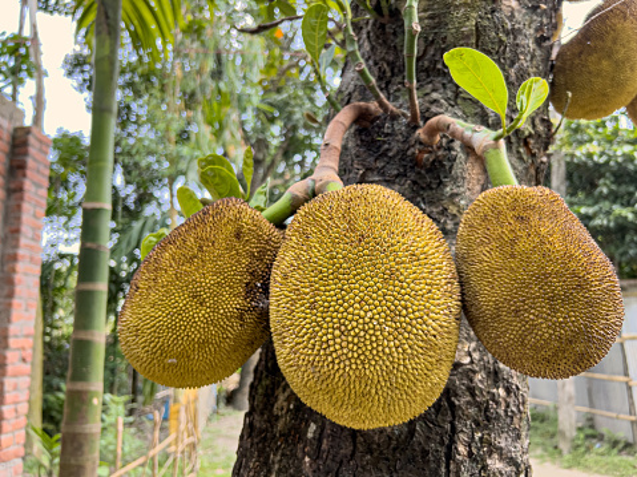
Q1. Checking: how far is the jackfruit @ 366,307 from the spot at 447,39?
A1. about 61.7 cm

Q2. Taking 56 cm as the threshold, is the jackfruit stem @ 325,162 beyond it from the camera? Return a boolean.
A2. true

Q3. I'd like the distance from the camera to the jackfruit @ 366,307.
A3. about 88.4 cm

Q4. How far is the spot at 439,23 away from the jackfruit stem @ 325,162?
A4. about 37.3 cm

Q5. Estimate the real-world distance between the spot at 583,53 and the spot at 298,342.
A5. about 91.5 cm

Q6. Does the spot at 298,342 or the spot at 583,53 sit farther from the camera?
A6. the spot at 583,53

